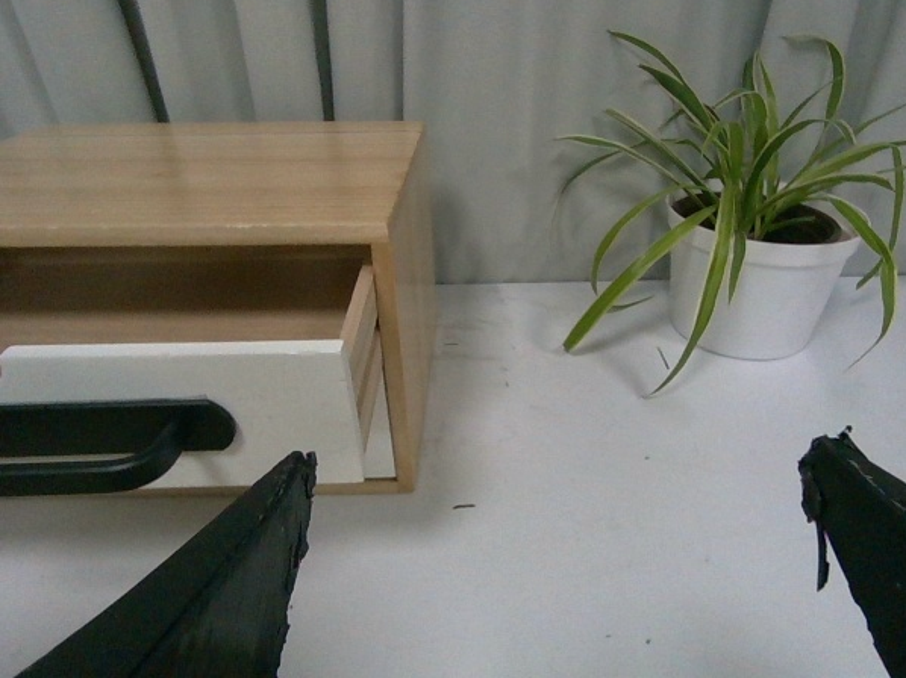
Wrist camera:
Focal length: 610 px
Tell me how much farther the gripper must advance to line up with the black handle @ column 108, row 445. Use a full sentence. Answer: The fingertips would come level with the black handle @ column 108, row 445 after a forward move of 0.124 m.
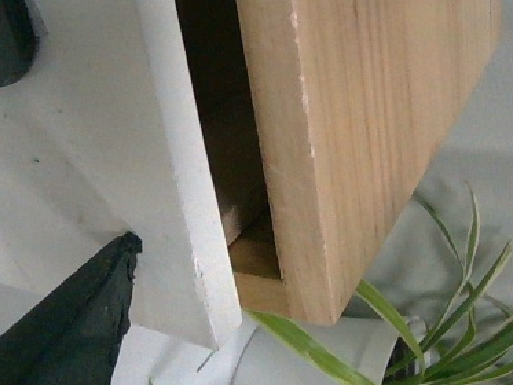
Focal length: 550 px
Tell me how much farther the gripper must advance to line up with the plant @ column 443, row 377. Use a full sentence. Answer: The fingertips would come level with the plant @ column 443, row 377 after a forward move of 0.214 m.
